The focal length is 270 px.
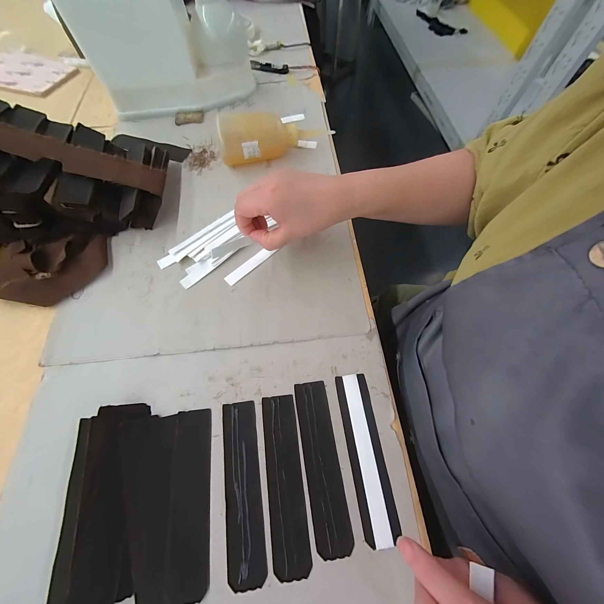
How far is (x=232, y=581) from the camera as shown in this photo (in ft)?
0.707

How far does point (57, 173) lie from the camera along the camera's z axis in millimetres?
323

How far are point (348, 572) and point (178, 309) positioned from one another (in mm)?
295

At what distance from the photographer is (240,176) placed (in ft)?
1.350

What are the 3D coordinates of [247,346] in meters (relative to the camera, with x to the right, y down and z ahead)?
(-0.061, 0.049, 0.297)

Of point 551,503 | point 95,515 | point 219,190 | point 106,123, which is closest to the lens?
point 551,503

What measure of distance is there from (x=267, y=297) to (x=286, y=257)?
6.0 cm

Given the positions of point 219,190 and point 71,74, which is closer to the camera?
point 219,190

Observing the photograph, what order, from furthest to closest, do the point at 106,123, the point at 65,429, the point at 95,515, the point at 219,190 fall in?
the point at 106,123 → the point at 219,190 → the point at 65,429 → the point at 95,515

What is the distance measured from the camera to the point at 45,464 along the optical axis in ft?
0.827

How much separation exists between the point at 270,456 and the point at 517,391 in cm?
20.5

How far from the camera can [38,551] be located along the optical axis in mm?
223

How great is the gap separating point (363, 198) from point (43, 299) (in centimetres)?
39.1

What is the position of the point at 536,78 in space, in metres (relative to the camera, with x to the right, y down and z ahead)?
(0.858, -0.816, 0.976)

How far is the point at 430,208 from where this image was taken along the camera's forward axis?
322mm

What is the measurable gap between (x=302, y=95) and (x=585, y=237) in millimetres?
518

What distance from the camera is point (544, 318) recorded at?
0.530 ft

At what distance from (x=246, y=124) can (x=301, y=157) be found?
9.5 centimetres

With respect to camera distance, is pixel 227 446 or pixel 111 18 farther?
pixel 111 18

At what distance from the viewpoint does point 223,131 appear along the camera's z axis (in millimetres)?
372

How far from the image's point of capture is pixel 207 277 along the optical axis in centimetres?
33.5

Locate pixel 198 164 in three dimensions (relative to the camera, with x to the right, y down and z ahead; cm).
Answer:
(-16.4, -21.8, 42.5)

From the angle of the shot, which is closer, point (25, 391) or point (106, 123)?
point (25, 391)
